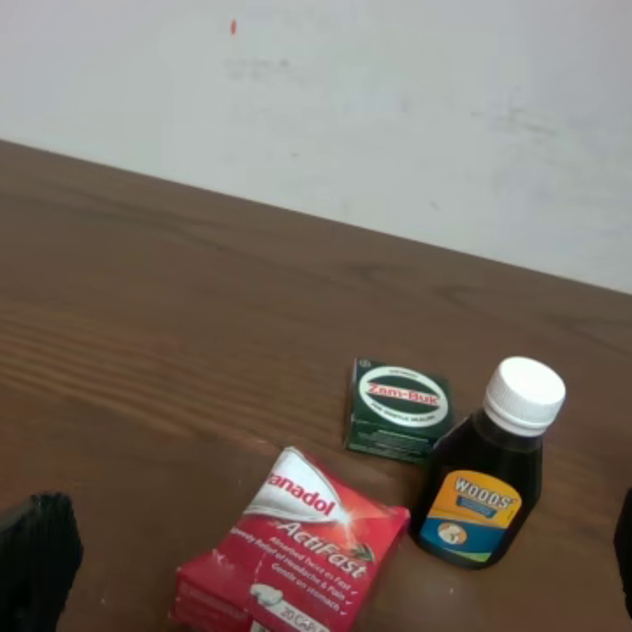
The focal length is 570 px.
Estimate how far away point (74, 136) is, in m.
0.620
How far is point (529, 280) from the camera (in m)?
0.590
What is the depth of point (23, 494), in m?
0.274
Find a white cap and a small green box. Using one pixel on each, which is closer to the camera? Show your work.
White cap: pixel (524, 402), depth ≈ 23.0 cm
Small green box: pixel (402, 415), depth ≈ 33.5 cm
Compare the depths: 23.0 < 33.5
Closer to the camera: white cap
